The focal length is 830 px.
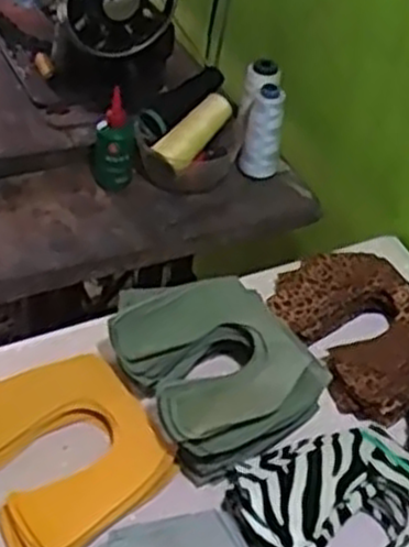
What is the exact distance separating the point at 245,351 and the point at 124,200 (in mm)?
279

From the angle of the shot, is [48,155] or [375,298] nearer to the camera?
[375,298]

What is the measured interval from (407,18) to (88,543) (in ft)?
1.89

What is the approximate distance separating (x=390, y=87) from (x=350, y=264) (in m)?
0.21

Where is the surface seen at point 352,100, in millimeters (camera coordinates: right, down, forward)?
(170, -198, 932)

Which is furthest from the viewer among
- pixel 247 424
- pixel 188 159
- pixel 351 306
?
pixel 188 159

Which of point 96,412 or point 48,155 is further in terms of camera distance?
point 48,155

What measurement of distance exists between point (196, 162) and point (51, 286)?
0.22 m

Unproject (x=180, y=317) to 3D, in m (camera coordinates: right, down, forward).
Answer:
(-0.020, 0.037, 0.707)

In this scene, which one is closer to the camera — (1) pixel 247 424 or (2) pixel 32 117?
(1) pixel 247 424

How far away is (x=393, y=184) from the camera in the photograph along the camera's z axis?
2.916 ft

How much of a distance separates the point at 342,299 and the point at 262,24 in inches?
17.06

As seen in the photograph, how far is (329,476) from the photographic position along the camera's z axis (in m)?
0.63

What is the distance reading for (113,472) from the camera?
0.65 m

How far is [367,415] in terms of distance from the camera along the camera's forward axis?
0.72 metres

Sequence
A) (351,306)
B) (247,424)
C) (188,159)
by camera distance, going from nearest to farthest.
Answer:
1. (247,424)
2. (351,306)
3. (188,159)

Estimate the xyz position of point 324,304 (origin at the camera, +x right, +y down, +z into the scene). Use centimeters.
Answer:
(11.5, 2.9, 78.8)

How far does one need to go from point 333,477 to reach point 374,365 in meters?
0.14

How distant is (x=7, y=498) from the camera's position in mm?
640

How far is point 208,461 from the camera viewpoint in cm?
64.8

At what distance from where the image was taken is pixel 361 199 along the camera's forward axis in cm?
94.0

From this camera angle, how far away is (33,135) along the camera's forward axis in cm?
94.7

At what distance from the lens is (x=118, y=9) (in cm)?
91.1
